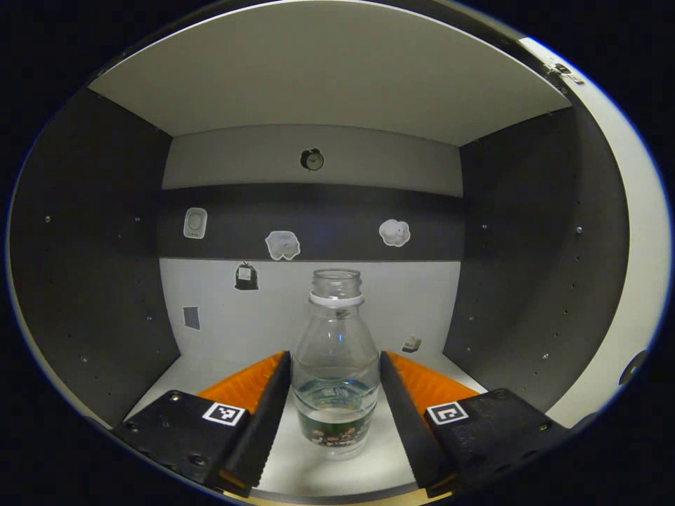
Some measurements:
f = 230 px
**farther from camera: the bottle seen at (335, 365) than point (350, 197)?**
no

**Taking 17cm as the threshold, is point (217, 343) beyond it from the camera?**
yes

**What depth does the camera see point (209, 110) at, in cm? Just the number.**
20.1

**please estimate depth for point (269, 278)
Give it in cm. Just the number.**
28.6

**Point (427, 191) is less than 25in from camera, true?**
yes

